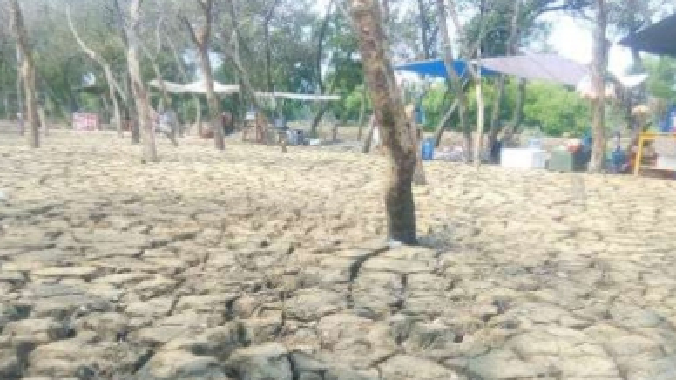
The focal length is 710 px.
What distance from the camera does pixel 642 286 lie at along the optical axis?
171 inches

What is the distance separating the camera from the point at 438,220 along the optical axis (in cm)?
675

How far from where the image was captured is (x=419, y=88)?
78.6 ft

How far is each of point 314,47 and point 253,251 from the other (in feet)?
93.6

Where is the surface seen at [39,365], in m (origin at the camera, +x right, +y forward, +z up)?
(-1.21, 2.93, -0.71)

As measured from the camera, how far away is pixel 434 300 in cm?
399

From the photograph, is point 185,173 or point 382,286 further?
point 185,173

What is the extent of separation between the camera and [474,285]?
4.34m

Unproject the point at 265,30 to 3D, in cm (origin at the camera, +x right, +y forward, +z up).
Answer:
(-260, 2574, 576)

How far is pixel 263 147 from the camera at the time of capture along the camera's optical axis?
68.3 ft

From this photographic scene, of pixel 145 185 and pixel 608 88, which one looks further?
pixel 608 88

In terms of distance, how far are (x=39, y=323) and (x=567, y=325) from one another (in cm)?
260

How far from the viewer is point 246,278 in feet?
14.4

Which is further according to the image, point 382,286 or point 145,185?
point 145,185

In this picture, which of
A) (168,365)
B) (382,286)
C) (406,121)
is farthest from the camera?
(406,121)

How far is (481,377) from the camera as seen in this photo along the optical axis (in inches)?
115

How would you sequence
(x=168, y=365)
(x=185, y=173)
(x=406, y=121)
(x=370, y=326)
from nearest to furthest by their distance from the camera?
(x=168, y=365), (x=370, y=326), (x=406, y=121), (x=185, y=173)

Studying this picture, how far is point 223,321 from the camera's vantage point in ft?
11.7

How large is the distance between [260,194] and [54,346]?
5399 millimetres

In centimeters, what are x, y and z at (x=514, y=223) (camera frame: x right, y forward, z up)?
(168, 667, -32)

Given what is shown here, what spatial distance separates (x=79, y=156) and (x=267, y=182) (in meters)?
6.15

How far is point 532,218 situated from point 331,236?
2328 millimetres

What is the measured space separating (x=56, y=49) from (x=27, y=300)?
34655 mm
